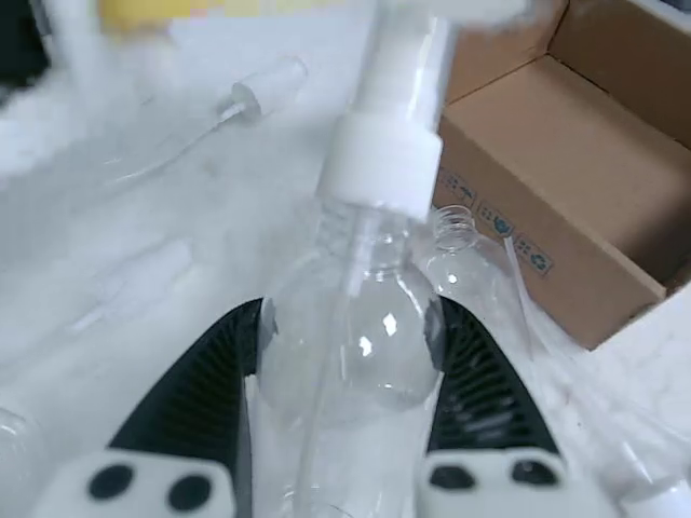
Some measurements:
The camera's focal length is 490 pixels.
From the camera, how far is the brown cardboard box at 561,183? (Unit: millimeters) around 283 mm
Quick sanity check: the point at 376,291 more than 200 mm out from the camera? no
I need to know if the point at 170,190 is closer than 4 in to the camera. no
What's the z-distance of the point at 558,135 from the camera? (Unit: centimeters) around 30.5 cm
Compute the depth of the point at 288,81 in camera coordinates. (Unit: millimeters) around 310 mm
